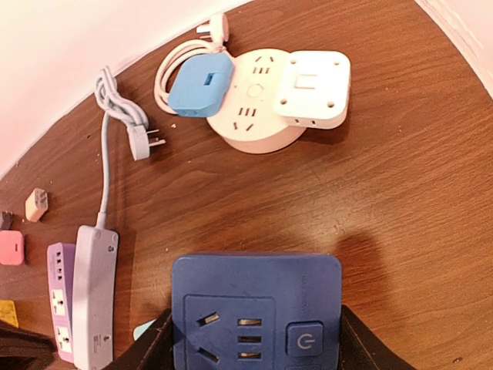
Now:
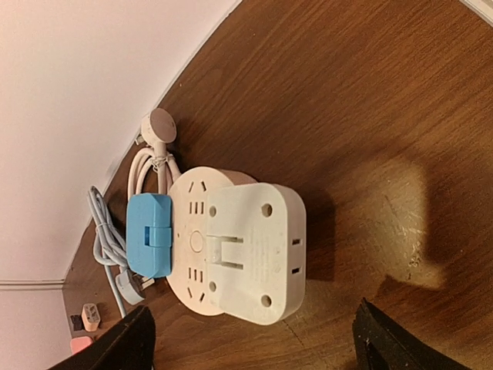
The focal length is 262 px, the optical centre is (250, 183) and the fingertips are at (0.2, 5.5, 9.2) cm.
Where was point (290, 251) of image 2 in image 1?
[348, 83]
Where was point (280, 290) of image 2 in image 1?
[341, 99]
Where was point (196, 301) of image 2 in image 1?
[242, 131]
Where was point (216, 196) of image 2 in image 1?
[298, 55]
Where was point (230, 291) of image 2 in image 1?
[301, 102]
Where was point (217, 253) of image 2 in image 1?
[293, 83]
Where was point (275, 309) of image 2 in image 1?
[336, 109]
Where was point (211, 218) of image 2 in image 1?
[291, 65]
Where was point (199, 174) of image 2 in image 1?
[269, 52]
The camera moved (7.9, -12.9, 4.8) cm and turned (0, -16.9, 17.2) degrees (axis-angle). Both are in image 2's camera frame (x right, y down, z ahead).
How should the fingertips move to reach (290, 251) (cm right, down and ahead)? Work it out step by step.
Same point in image 1: (348, 83)
Lens distortion: too large to triangulate
Depth by eye ≈ 10.3 cm
Right of the camera = (x - centre x) * depth / focal length = (290 - 250) * 10.3 / 262 = 1.6 cm
Down from the camera = (y - centre y) * depth / focal length = (251 - 183) * 10.3 / 262 = 2.7 cm
Offset = (right, down, depth) - fingertips = (1.6, 2.7, 10.3) - (0.2, 5.5, 9.2) = (1.4, -2.8, 1.1) cm
Between the fingers? no
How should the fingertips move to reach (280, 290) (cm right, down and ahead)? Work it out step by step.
Same point in image 1: (341, 99)
Lens distortion: too large to triangulate
Depth by eye ≈ 10.2 cm
Right of the camera ≈ 1.2 cm
Down from the camera ≈ 4.4 cm
Offset = (right, down, depth) - fingertips = (1.2, 4.4, 10.2) - (0.2, 5.5, 9.2) = (1.0, -1.1, 1.0) cm
Between the fingers? maybe
